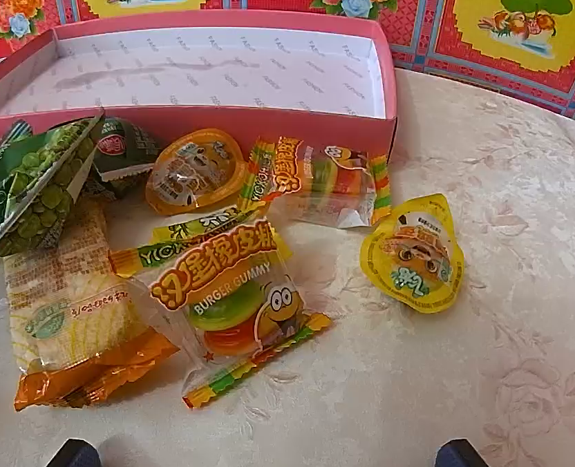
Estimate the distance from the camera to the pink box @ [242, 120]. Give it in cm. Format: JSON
{"value_cm": 18.4}

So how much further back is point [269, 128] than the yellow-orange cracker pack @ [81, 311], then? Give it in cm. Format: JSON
{"value_cm": 7.4}

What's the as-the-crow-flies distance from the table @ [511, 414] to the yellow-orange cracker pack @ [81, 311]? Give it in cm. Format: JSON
{"value_cm": 13.9}

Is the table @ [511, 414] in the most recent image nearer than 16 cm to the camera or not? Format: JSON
{"value": true}

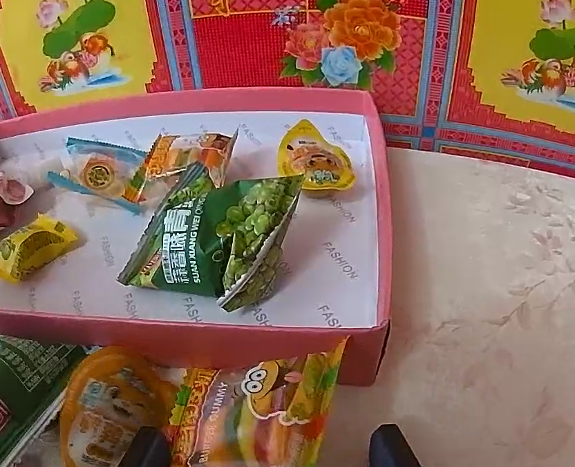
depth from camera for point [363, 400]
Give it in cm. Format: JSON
{"value_cm": 12.9}

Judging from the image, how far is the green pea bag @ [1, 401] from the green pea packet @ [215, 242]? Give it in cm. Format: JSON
{"value_cm": 9.0}

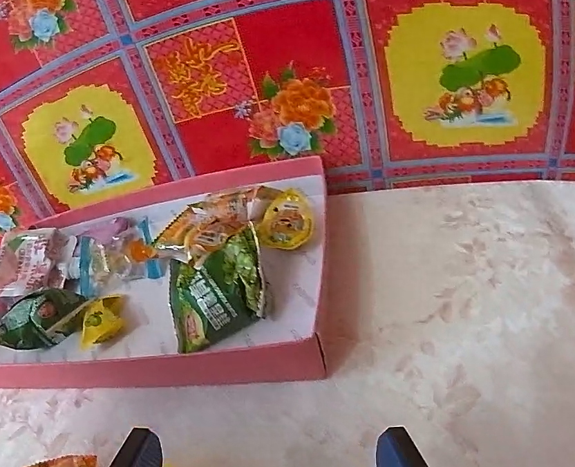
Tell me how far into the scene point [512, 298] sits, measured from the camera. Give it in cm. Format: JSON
{"value_cm": 20.4}

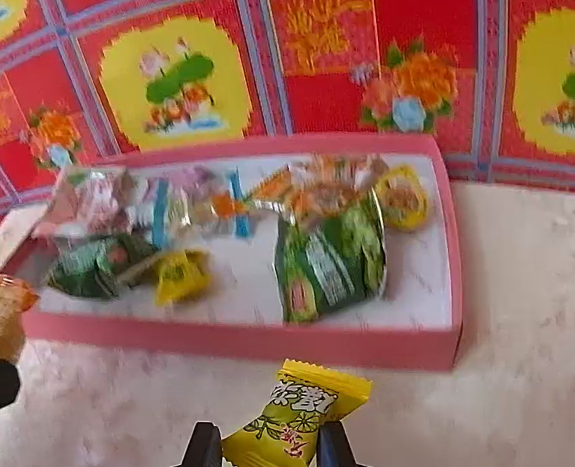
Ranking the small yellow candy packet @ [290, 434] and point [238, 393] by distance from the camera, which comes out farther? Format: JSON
{"value": "point [238, 393]"}

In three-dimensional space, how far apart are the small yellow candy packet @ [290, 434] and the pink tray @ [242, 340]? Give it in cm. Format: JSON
{"value_cm": 8.2}

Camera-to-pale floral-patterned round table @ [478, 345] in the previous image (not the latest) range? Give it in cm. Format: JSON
{"value_cm": 18.8}

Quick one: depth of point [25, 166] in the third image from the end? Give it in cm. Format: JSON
{"value_cm": 26.6}

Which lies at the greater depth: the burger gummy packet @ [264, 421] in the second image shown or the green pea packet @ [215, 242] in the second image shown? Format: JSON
{"value": "green pea packet"}

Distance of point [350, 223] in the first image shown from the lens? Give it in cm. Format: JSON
{"value_cm": 16.7}

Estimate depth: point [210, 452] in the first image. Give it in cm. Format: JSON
{"value_cm": 10.5}

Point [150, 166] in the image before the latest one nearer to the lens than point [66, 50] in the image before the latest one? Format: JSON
{"value": false}

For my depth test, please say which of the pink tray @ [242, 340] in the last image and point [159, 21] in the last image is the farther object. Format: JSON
{"value": "point [159, 21] in the last image"}

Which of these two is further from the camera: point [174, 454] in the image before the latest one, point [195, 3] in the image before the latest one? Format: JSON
{"value": "point [195, 3] in the image before the latest one"}

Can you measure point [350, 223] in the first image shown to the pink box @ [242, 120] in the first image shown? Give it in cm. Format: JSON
{"value_cm": 6.6}

